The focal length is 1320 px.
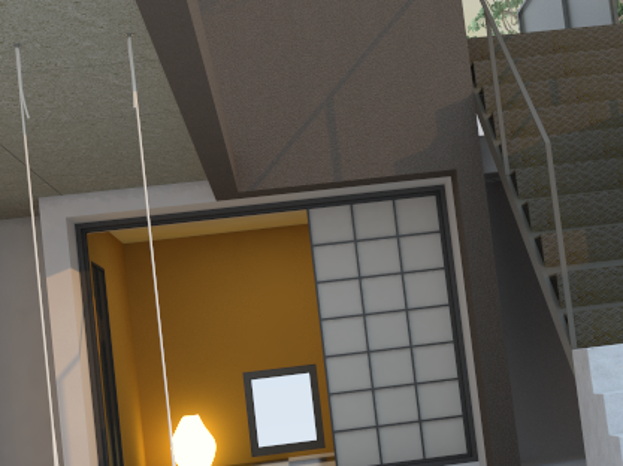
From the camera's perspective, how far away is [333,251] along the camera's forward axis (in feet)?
30.3

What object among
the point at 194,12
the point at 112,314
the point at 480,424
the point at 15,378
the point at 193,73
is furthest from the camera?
the point at 112,314

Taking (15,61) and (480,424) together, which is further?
(480,424)

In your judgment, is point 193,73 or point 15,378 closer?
point 193,73

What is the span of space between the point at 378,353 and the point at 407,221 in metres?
0.95

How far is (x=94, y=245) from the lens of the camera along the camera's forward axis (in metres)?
10.0

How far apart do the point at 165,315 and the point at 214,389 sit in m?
0.79

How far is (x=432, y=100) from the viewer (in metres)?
8.58

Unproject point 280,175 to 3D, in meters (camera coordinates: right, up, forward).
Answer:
(-0.20, 0.37, 8.51)

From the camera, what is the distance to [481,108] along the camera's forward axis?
27.6 ft

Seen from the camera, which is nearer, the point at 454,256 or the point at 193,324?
the point at 454,256

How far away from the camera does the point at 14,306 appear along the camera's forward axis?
375 inches

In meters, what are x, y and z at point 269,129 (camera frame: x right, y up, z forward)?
(-0.26, 0.67, 8.54)

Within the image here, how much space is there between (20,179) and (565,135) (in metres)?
3.27

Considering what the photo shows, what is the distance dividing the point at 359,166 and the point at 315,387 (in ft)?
12.4

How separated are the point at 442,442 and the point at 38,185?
10.6 feet

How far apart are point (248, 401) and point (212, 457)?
2.04 ft

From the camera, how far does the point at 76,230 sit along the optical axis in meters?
9.13

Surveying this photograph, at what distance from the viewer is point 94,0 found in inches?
182

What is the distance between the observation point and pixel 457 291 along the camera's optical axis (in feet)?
29.9

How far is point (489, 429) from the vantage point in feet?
27.4

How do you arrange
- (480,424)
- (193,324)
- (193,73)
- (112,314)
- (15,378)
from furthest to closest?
(193,324), (112,314), (15,378), (480,424), (193,73)

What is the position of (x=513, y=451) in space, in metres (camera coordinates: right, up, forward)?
(1.29, -1.40, 8.34)
